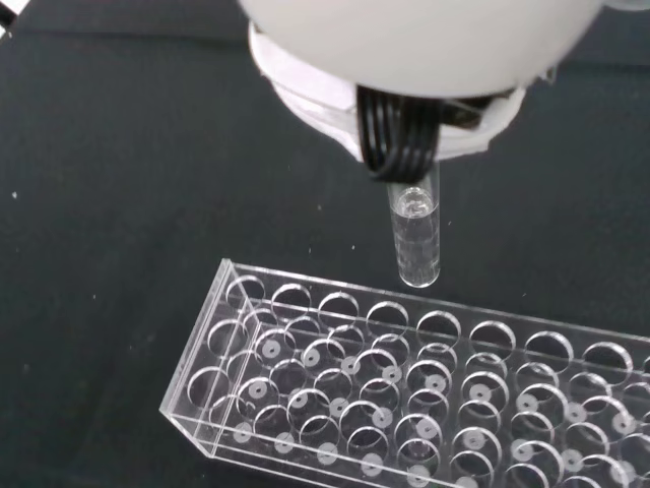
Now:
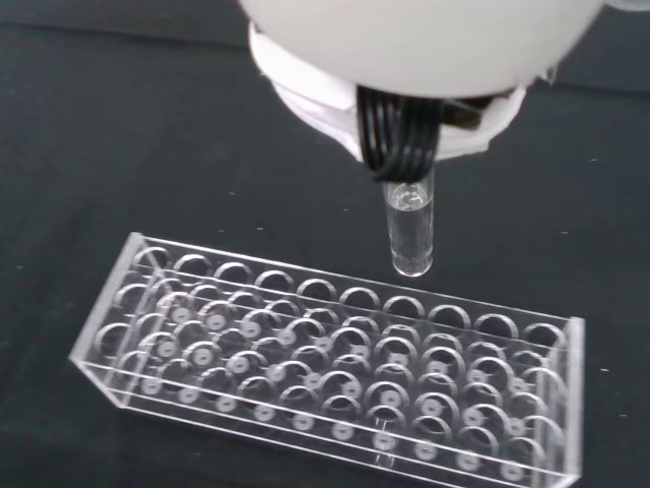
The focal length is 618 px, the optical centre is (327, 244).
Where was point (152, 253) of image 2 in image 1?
[243, 283]
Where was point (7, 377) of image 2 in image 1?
[86, 422]
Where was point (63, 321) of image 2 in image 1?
[144, 357]
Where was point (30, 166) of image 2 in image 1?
[104, 184]
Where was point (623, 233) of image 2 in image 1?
out of view
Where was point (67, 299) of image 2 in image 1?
[148, 332]
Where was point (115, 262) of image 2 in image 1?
[197, 290]
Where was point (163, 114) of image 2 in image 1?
[241, 124]
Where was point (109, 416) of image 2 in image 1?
[198, 468]
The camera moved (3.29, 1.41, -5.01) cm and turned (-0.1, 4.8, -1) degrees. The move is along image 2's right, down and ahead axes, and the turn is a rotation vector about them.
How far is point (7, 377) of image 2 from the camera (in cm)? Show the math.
Same point in image 1: (86, 422)
Lens distortion: small
Corrected for the turn = (86, 422) rotated by (0.1, -4.8, 1) degrees = (21, 423)
Parallax in y = 423 − 377 = 46 px
Pixels from centre = 423 − 244 = 179 px
Depth = (focal length × move down − pixels from centre × move ahead) / parallax = (618 × 1.41 − 179 × (-5.01)) / 46 = (871.38 − (-896.79)) / 46 = 1768.17 / 46 = 38.4 cm
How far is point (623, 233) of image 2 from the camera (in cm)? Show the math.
Same point in image 1: out of view, so can't triangulate
Depth ≈ 43.2 cm
